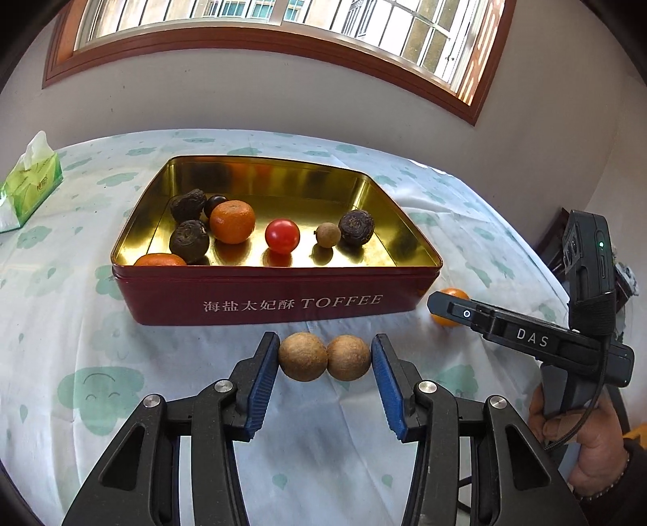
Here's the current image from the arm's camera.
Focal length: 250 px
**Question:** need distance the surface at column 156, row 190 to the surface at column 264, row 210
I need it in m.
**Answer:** around 0.120 m

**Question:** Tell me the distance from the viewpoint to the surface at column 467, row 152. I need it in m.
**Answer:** around 0.795 m

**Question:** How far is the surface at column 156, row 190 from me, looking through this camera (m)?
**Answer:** around 0.176 m

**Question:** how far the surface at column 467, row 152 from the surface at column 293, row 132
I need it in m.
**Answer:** around 0.692 m

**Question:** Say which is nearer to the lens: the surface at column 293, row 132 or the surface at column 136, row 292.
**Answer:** the surface at column 136, row 292

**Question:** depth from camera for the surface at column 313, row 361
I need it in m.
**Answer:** around 0.107 m

